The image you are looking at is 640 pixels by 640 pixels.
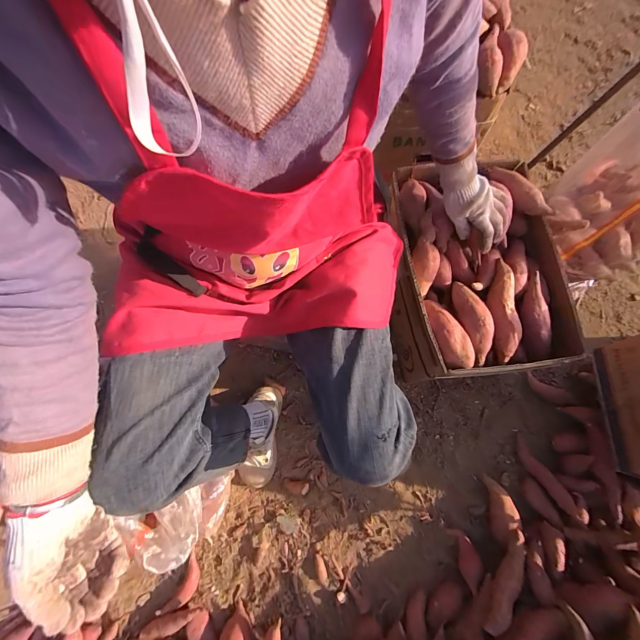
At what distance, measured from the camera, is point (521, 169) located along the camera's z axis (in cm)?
63.6

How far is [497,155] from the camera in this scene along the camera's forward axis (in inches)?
37.22

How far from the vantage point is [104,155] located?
19.4 cm

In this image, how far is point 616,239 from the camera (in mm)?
704

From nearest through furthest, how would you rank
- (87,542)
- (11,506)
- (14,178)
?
(14,178) < (11,506) < (87,542)

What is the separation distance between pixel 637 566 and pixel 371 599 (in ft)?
1.741

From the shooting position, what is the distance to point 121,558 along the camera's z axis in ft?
1.155

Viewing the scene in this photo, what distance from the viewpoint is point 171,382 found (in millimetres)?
394

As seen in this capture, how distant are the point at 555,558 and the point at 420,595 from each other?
295mm

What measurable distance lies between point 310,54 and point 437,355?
0.484m

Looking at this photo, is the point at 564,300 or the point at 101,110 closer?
the point at 101,110

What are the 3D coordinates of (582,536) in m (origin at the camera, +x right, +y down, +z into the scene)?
(0.560, 0.463, 0.645)

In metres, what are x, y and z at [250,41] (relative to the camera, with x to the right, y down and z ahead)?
(-0.034, -0.137, 0.152)

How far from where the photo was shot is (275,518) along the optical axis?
2.382 feet

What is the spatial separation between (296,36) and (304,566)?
900mm

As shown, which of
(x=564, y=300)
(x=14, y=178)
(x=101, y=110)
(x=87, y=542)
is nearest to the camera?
(x=101, y=110)

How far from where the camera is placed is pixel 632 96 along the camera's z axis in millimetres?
930

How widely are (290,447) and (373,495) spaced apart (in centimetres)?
23.4

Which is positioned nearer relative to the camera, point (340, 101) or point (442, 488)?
point (340, 101)

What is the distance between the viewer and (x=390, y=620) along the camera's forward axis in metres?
0.663

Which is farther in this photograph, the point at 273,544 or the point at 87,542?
the point at 273,544

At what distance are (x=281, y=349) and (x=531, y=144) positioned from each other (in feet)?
3.302

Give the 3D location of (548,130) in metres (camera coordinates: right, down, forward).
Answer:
(0.723, -0.597, 0.962)
